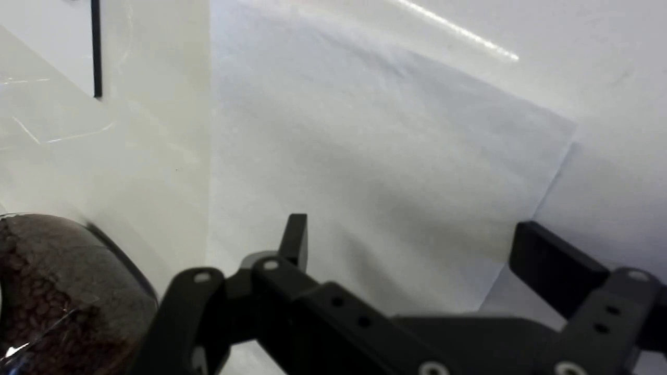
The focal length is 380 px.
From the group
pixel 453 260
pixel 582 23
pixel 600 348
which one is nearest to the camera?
pixel 600 348

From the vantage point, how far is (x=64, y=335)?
297mm

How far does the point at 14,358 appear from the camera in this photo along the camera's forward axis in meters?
0.27

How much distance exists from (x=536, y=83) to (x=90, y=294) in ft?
1.13

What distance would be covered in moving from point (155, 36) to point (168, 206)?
127 mm

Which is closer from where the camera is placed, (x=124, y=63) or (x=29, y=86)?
(x=124, y=63)

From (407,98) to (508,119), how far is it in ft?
0.14

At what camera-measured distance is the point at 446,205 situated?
0.17 metres

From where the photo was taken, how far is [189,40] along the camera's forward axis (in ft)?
0.76

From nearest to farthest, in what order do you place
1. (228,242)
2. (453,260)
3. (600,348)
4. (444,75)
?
1. (600,348)
2. (444,75)
3. (453,260)
4. (228,242)

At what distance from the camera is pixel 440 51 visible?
150 mm

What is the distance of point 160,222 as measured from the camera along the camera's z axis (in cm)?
31.9

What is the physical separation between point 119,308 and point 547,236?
0.34 m

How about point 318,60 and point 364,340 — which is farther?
point 318,60

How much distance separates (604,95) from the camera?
4.86 inches

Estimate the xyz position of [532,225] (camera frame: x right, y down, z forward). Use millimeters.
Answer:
(75, 14, 146)

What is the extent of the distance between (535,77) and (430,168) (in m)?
0.05

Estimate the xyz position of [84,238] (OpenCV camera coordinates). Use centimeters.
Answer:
(-23.4, 4.6, 35.5)

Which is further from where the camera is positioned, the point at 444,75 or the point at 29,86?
the point at 29,86

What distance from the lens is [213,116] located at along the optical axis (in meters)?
0.24

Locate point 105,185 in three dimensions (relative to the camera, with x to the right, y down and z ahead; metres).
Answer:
(-0.216, -0.003, 0.357)

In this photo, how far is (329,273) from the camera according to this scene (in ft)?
0.73

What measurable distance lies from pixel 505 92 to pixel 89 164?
373mm
